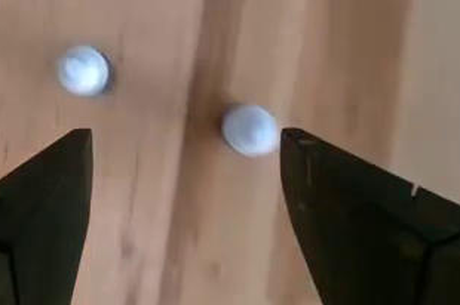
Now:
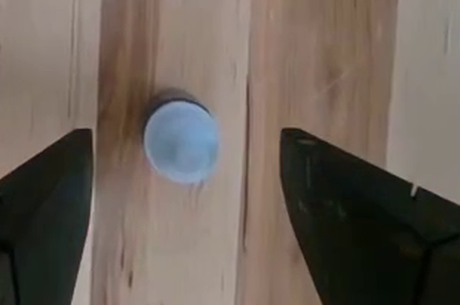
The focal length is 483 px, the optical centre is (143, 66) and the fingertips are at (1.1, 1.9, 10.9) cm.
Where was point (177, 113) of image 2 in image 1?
[247, 112]
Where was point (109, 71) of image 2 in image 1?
[196, 84]
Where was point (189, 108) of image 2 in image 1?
[256, 110]
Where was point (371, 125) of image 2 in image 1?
[382, 131]
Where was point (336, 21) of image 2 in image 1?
[359, 60]
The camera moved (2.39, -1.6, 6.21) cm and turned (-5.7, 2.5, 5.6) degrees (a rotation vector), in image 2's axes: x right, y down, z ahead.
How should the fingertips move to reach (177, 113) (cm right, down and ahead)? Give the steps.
Match in image 1: (247, 112)
Lens distortion: small
With the camera's turn undone = (247, 112) rotated by (5.7, -2.5, -5.6) degrees = (226, 54)
Parallax in y = 54 - 113 = -59 px
Pixels from centre = 54 - 66 = -12 px
Depth = (focal length × move down - pixels from centre × move ahead) / parallax = (483 × (-1.6) - (-12) × 6.21) / (-59) = (-772.8 - (-74.52)) / (-59) = -698.28 / (-59) = 11.8 cm
Right of the camera = (x - centre x) × depth / focal length = (177 - 143) × 11.8 / 483 = 0.8 cm
Down from the camera = (y - centre y) × depth / focal length = (113 - 66) × 11.8 / 483 = 1.1 cm
From the fingertips = (right, down, depth) - fingertips = (0.8, 1.1, 11.8) - (1.1, 1.9, 10.9) = (-0.3, -0.8, 0.9) cm
Between the fingers? maybe
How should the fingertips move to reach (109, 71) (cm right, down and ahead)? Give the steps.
Match in image 1: (196, 84)
Lens distortion: small
With the camera's turn undone = (196, 84) rotated by (5.7, -2.5, -5.6) degrees = (174, 32)
Parallax in x = 174 - 109 = 65 px
Pixels from centre = 174 - 143 = 31 px
Depth = (focal length × move right - pixels from centre × move ahead) / parallax = (483 × 2.39 - 31 × 6.21) / 65 = (1154.37 - 192.51) / 65 = 961.86 / 65 = 14.8 cm
Right of the camera = (x - centre x) × depth / focal length = (109 - 143) × 14.8 / 483 = -1.0 cm
Down from the camera = (y - centre y) × depth / focal length = (71 - 66) × 14.8 / 483 = 0.2 cm
From the fingertips = (right, down, depth) - fingertips = (-1.0, 0.2, 14.8) - (1.1, 1.9, 10.9) = (-2.1, -1.7, 3.9) cm
Between the fingers? no
